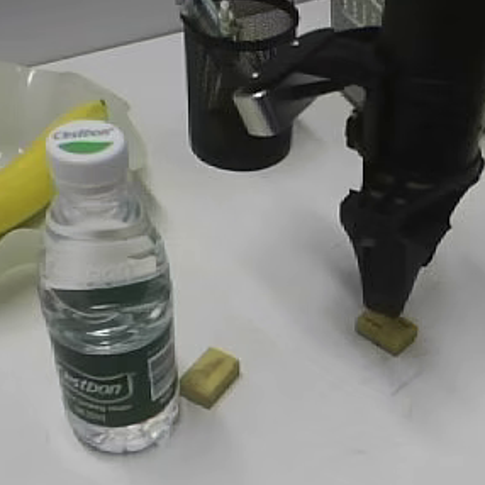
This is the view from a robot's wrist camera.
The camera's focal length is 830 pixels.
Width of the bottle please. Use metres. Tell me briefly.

That'd be about 0.057 metres.

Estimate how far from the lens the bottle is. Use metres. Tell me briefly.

It's 0.359 metres away.

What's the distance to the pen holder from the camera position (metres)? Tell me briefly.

Somewhere near 0.594 metres.

